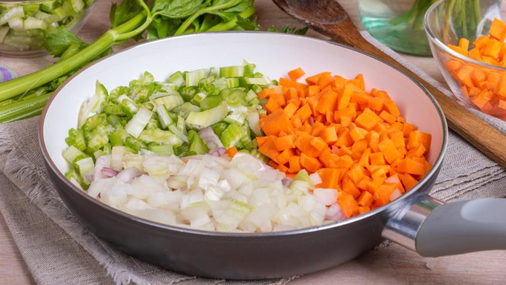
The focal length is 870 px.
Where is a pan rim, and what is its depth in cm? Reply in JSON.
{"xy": [248, 235], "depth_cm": 48.7}
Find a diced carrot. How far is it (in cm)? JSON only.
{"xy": [275, 123], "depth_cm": 62.1}
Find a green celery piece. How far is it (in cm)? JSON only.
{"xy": [159, 137], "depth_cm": 62.1}
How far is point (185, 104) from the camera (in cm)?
65.4
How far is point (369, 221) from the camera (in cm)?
50.4
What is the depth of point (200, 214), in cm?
52.2
